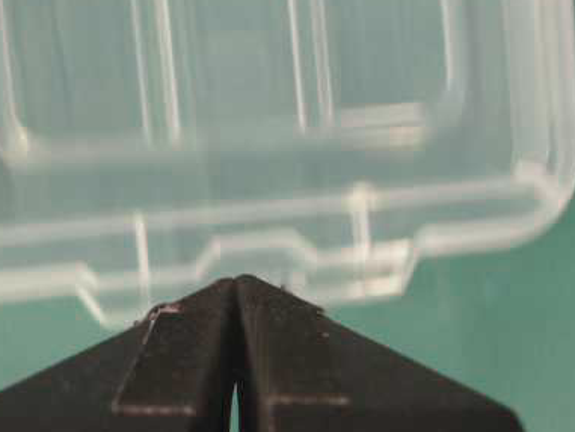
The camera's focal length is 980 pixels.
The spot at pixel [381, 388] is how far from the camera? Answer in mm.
94 mm
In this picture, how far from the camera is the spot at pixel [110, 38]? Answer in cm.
27.1 cm
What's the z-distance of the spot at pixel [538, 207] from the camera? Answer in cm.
29.2 cm
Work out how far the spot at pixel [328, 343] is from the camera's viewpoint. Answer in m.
0.108 m
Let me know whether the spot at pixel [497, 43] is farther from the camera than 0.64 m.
no
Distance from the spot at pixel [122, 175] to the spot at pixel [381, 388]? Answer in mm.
187 mm
